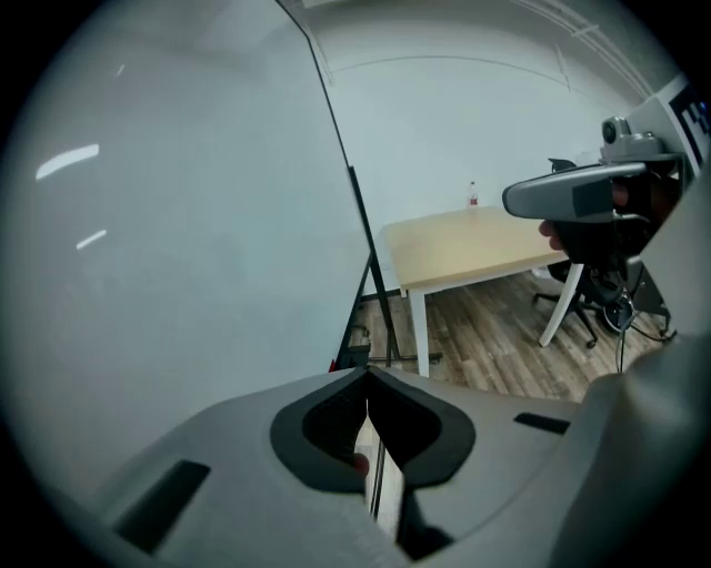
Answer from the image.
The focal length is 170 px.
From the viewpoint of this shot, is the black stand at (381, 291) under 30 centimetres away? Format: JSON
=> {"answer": false}
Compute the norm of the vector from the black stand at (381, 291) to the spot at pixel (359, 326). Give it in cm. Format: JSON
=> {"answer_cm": 75.0}
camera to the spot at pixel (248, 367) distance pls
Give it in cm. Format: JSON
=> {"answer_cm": 10.2}
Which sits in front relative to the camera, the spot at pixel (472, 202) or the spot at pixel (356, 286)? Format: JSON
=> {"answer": "spot at pixel (356, 286)"}
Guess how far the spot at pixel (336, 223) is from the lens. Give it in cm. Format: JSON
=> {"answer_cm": 31.9}
